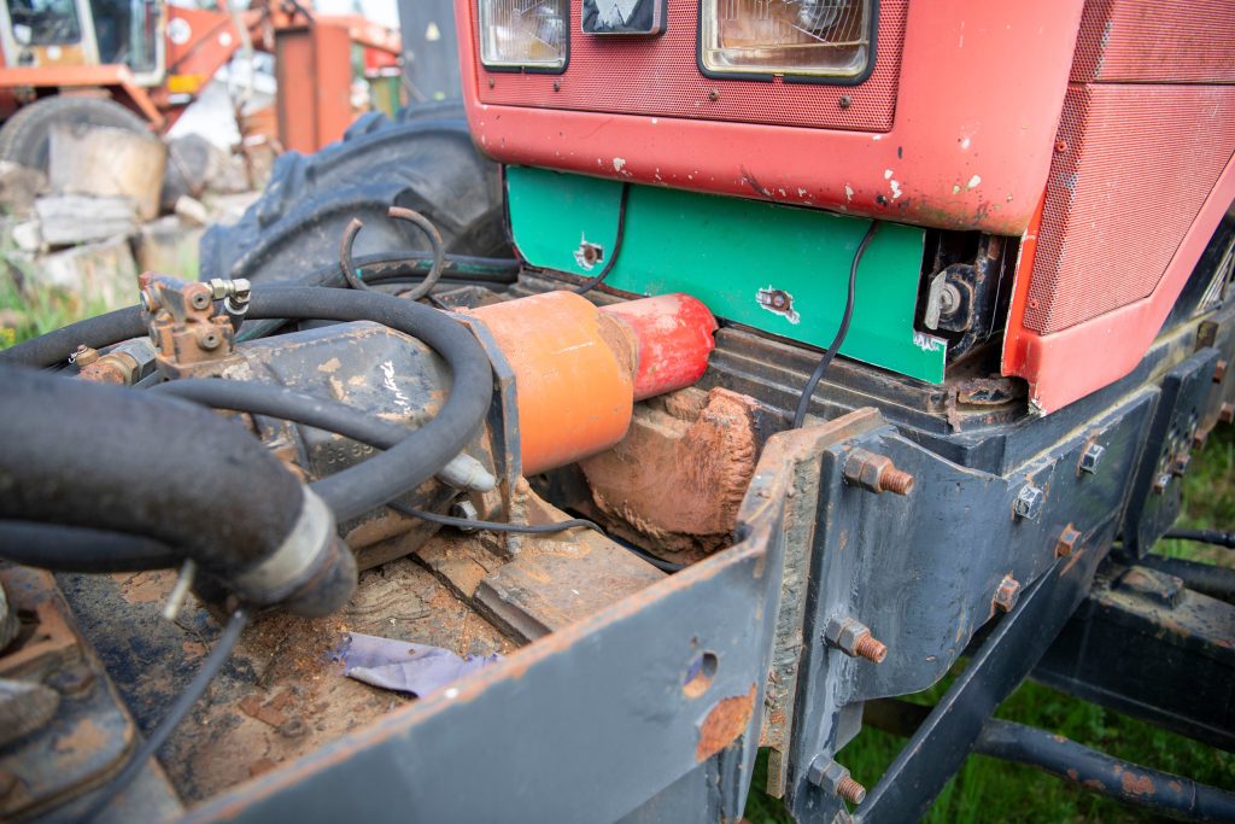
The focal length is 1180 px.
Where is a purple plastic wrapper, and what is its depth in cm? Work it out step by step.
Pixel: (405, 664)
Opposite edges: (335, 656), (499, 660)
Size in the image = sqrt((499 - 335)^2 + (660 - 656)^2) = 164 px
Actual size ≈ 13.1 cm
Distance = focal length * actual size / size in the image = 1180 * 13.1 / 164 = 94.3 cm
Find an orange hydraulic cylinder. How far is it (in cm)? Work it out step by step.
Pixel: (581, 368)
Opposite edges: (518, 396), (713, 319)
Size in the image = sqrt((713 - 518)^2 + (396 - 319)^2) = 210 px
Actual size ≈ 19.6 cm
Distance = focal length * actual size / size in the image = 1180 * 19.6 / 210 = 110.1 cm
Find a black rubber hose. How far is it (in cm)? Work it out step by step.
Pixel: (286, 408)
Opposite edges: (154, 385), (409, 432)
Size in the image = sqrt((409 - 154)^2 + (432 - 385)^2) = 259 px
Actual size ≈ 18.6 cm
Distance = focal length * actual size / size in the image = 1180 * 18.6 / 259 = 84.7 cm
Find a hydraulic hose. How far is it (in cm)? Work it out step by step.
Pixel: (426, 438)
Opposite edges: (350, 292), (433, 474)
Size in the image = sqrt((433 - 350)^2 + (474 - 292)^2) = 200 px
Actual size ≈ 15.6 cm
Distance = focal length * actual size / size in the image = 1180 * 15.6 / 200 = 92.0 cm
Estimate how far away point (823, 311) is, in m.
1.172
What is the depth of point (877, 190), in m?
1.010
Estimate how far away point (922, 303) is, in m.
1.081
